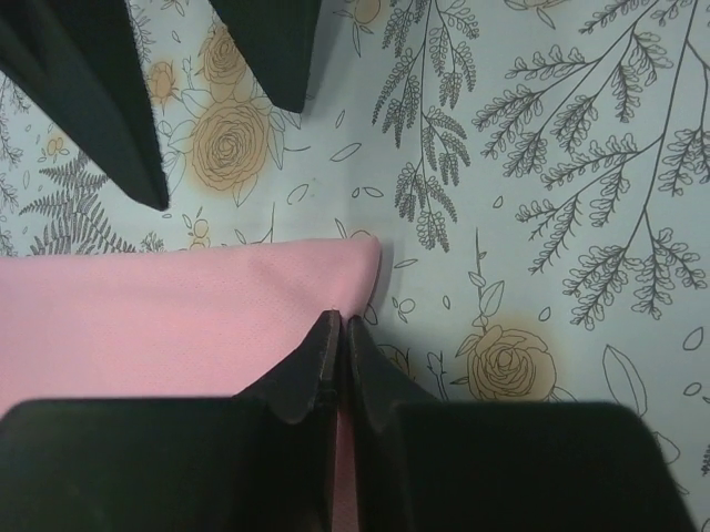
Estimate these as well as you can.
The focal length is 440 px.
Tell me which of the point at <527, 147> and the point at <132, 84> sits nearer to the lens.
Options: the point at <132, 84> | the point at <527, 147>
the point at <132, 84>
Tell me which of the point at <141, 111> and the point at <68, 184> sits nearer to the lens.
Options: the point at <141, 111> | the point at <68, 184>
the point at <141, 111>
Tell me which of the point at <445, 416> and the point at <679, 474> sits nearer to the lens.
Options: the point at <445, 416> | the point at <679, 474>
the point at <445, 416>
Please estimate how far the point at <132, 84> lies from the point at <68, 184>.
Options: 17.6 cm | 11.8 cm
17.6 cm
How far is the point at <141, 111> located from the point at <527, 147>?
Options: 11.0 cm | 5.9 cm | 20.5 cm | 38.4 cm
11.0 cm
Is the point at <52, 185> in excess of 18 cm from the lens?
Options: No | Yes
Yes
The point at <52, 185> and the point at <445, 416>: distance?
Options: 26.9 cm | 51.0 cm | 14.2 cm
26.9 cm
